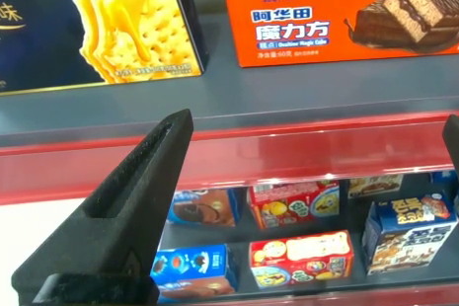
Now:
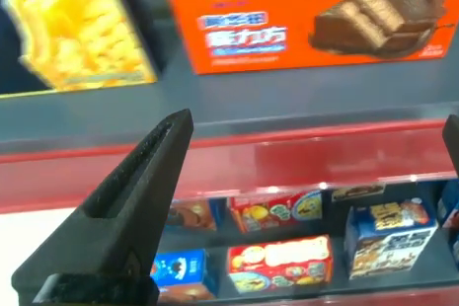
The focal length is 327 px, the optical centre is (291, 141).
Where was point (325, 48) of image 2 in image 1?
[364, 42]
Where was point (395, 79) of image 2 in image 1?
[432, 72]
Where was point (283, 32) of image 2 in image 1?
[326, 26]
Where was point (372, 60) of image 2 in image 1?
[409, 54]
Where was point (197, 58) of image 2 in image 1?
[243, 52]
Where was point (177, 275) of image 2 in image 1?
[200, 269]
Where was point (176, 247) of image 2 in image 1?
[198, 241]
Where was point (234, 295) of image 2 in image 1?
[254, 290]
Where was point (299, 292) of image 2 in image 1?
[319, 287]
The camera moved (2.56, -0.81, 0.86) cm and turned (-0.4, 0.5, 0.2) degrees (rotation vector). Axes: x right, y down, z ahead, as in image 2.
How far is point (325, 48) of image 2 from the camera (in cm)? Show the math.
Same point in image 1: (364, 42)
Lens distortion: small
With the camera's turn undone = (364, 42) rotated by (0.4, -0.5, -0.2) degrees = (361, 39)
Parallax in x = 361 - 325 = 36 px
Pixels from centre = 361 - 291 = 70 px
Depth = (focal length * move right - pixels from centre * move ahead) / parallax = (327 * 2.56 - 70 * 0.86) / 36 = (837.12 - 60.2) / 36 = 776.92 / 36 = 21.6 cm
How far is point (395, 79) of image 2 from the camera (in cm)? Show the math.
Same point in image 1: (432, 72)
Lens distortion: small
With the camera's turn undone = (432, 72) rotated by (0.4, -0.5, -0.2) degrees = (429, 69)
Parallax in x = 429 - 395 = 34 px
Pixels from centre = 429 - 291 = 138 px
Depth = (focal length * move right - pixels from centre * move ahead) / parallax = (327 * 2.56 - 138 * 0.86) / 34 = (837.12 - 118.68) / 34 = 718.44 / 34 = 21.1 cm
